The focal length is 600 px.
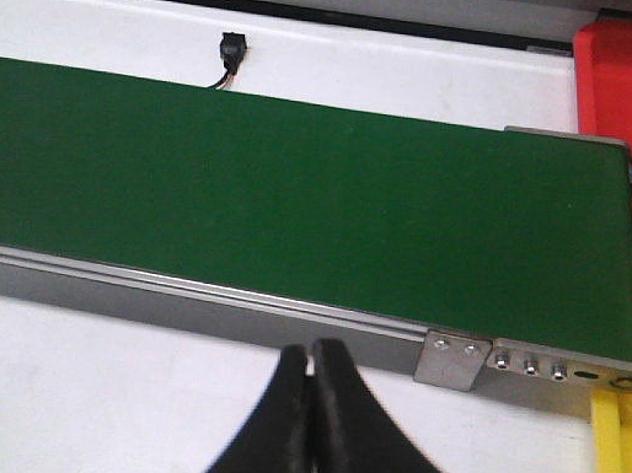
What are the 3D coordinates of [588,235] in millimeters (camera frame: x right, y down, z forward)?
(155, -1, 350)

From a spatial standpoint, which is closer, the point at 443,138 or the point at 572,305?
the point at 572,305

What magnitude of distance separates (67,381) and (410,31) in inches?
16.10

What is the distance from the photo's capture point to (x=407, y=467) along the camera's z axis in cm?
7.3

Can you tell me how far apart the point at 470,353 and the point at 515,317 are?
30 millimetres

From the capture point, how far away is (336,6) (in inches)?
21.88

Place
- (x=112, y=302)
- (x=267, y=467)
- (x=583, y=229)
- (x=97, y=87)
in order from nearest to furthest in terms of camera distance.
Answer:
(x=267, y=467)
(x=583, y=229)
(x=112, y=302)
(x=97, y=87)

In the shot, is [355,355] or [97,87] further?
[97,87]

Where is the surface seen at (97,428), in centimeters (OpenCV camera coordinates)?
(-12.8, 11.2, 35.8)

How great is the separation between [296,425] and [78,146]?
348 millimetres

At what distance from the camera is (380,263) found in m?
0.339

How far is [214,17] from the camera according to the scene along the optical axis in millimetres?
566

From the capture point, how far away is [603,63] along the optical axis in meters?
0.522

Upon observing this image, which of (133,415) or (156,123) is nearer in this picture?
(133,415)

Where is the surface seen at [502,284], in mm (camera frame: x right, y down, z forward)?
(101, 26, 333)

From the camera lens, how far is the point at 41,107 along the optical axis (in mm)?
406

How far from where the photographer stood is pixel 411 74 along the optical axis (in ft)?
1.720

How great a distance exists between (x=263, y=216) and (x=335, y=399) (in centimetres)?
27.1

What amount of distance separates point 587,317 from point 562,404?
73 millimetres

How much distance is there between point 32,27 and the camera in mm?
557

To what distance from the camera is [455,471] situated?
0.346 metres

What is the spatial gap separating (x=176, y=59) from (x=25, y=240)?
0.814 feet

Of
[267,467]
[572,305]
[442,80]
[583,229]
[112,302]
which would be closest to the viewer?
[267,467]
